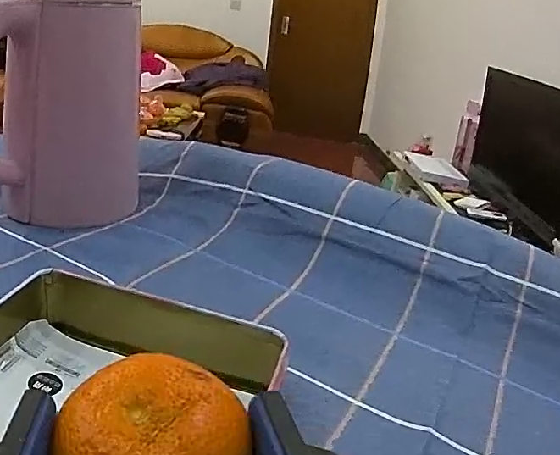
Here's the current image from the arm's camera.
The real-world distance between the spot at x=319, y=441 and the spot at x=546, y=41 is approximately 2.13m.
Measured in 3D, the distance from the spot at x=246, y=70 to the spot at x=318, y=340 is 3.50m.
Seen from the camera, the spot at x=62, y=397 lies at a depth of 0.25m.
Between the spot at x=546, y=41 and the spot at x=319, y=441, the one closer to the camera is the spot at x=319, y=441.
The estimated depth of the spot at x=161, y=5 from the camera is 4.00m.
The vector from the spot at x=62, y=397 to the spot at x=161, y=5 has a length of 4.31m.
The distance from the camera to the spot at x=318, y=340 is 0.35m.
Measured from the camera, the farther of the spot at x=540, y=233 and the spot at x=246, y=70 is the spot at x=246, y=70.
